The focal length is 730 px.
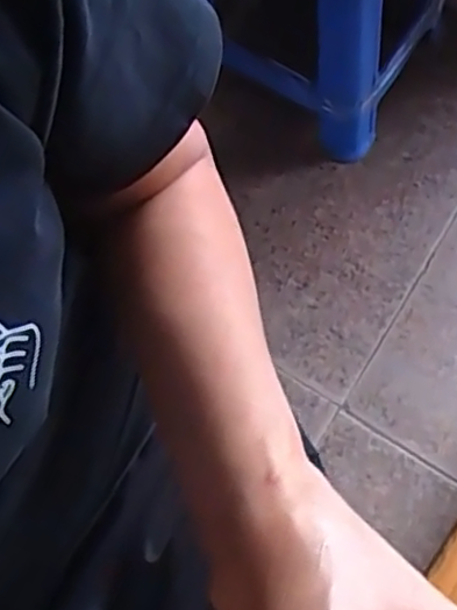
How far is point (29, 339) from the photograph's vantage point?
10.59 inches

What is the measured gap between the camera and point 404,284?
3.609 ft

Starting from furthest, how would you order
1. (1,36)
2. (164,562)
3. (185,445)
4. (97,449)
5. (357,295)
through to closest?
1. (357,295)
2. (164,562)
3. (97,449)
4. (185,445)
5. (1,36)

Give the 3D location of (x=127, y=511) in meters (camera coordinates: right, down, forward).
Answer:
(-0.047, 0.098, 0.401)

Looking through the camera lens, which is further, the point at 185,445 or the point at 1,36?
the point at 185,445

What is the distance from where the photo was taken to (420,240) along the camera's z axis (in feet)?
3.692

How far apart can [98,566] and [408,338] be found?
0.762m

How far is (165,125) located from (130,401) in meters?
0.146

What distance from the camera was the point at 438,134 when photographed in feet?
3.826

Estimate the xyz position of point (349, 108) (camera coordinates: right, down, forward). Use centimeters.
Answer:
(18.2, -29.7, 107.9)

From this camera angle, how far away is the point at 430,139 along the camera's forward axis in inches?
45.87

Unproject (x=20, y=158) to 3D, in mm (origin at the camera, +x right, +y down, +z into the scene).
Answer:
(-65, -47, 240)

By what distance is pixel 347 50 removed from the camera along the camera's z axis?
96.6 cm

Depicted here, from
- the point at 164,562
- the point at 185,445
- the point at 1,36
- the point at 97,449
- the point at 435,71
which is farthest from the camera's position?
the point at 435,71

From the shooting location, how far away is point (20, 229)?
25.2cm

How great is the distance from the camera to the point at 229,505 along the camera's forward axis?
0.255 meters

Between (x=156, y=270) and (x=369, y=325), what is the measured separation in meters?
0.778

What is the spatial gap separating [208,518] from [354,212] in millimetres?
934

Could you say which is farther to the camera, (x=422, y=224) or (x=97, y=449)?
(x=422, y=224)

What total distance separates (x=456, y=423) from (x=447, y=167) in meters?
0.403

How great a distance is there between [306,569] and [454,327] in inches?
35.40

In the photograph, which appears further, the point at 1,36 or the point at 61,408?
the point at 61,408

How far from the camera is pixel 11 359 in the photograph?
263 mm
